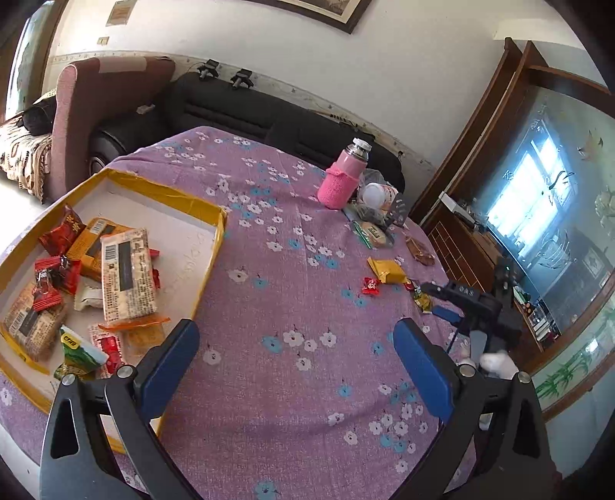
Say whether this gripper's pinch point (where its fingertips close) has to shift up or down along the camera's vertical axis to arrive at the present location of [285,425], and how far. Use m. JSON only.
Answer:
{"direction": "down", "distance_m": 0.133}

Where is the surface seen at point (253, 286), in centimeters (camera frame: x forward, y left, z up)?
(30.7, 5.6, -4.5)

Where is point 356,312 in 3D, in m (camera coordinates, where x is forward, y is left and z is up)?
(0.356, -0.095, -0.095)

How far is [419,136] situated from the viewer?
1590mm

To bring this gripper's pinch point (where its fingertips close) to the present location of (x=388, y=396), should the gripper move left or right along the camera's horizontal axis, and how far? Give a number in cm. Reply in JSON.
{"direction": "right", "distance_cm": 12.3}

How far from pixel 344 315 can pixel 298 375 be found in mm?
131

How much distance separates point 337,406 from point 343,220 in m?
0.427

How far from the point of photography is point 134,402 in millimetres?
50

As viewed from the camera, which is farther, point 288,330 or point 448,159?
point 448,159

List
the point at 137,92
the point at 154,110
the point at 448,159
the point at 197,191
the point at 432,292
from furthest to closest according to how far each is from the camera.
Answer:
the point at 448,159, the point at 154,110, the point at 137,92, the point at 197,191, the point at 432,292

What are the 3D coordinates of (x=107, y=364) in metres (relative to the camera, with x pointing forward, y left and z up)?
(0.139, 0.163, -0.097)

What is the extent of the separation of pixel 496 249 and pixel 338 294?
48.68 inches

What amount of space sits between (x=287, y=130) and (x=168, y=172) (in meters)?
1.211

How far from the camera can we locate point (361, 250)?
499 mm

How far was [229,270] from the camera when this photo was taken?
0.307 meters

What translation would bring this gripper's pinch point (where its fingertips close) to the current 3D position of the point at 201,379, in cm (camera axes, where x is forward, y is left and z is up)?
(5.9, 8.9, -8.7)

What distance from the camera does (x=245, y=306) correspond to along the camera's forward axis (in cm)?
27.9

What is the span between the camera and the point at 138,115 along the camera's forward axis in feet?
3.478

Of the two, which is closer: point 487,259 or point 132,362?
point 132,362

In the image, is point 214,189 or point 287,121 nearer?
point 214,189

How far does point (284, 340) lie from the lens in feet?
0.877

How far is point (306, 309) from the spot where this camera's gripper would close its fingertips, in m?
0.194

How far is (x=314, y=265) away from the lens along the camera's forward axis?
395 mm

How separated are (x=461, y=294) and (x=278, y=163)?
59.3 centimetres

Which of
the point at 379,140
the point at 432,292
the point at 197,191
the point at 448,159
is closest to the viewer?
the point at 432,292

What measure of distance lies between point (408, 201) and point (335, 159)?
33.67 inches

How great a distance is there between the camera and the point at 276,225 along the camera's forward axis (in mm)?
430
